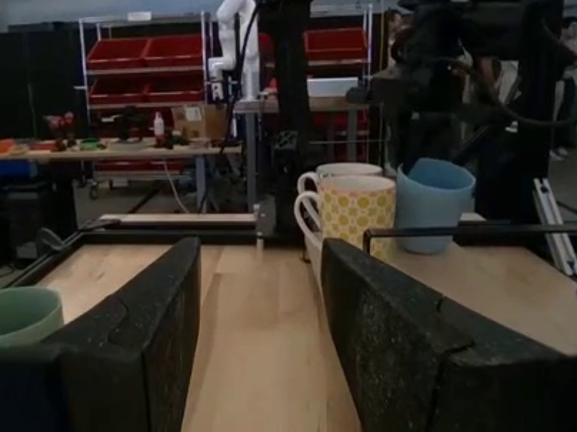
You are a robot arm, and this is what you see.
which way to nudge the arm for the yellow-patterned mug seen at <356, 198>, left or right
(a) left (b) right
(b) right
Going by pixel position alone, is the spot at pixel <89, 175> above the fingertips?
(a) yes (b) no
(a) yes
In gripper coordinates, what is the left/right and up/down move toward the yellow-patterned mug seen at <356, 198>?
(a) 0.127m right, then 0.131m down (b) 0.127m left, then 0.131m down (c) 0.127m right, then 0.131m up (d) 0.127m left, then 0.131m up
(a) 0.127m right, then 0.131m down
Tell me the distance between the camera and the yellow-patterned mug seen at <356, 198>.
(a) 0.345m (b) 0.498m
(b) 0.498m
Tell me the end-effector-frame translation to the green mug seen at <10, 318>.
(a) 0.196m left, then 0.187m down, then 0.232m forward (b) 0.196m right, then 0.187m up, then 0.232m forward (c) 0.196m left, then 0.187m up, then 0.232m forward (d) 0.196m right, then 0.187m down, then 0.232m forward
(a) 0.196m left, then 0.187m down, then 0.232m forward
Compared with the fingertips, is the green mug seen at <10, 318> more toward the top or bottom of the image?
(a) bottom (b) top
(a) bottom
